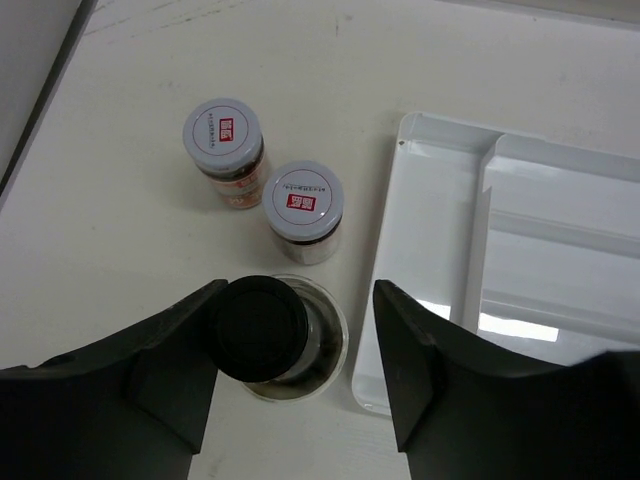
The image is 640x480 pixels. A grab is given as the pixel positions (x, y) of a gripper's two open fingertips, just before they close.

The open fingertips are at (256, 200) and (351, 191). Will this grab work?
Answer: Yes

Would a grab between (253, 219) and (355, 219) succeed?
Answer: Yes

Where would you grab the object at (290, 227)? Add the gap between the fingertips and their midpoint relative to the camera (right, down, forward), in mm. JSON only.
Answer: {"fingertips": [[254, 218], [355, 206]], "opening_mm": 83, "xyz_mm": [-6, -27, 318]}

